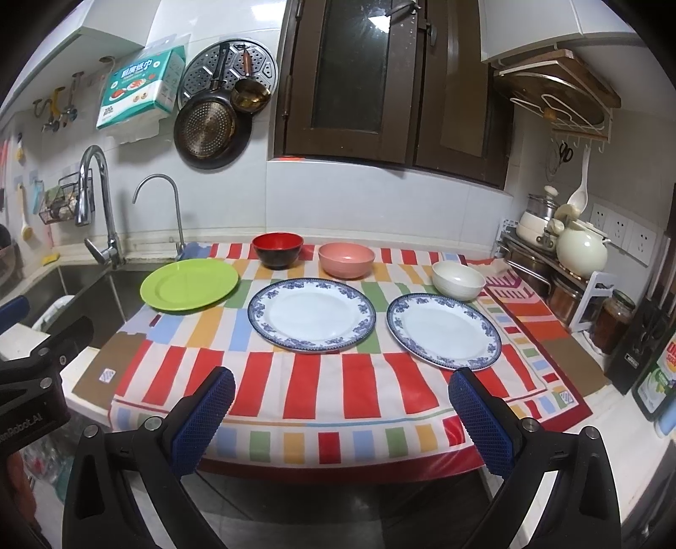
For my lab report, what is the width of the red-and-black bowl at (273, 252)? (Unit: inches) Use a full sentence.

The true width of the red-and-black bowl at (273, 252) is 3.7 in.

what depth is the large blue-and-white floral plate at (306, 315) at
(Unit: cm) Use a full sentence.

From the lens, the large blue-and-white floral plate at (306, 315) is about 41.7 cm away.

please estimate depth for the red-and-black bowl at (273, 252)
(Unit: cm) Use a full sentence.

In camera coordinates, the red-and-black bowl at (273, 252) has a depth of 50.3 cm.

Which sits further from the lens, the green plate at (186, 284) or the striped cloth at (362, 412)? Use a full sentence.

As for the striped cloth at (362, 412) and the green plate at (186, 284), the farther away is the green plate.

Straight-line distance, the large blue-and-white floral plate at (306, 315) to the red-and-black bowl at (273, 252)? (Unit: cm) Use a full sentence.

Measured point to point, the large blue-and-white floral plate at (306, 315) and the red-and-black bowl at (273, 252) are 16.5 cm apart.

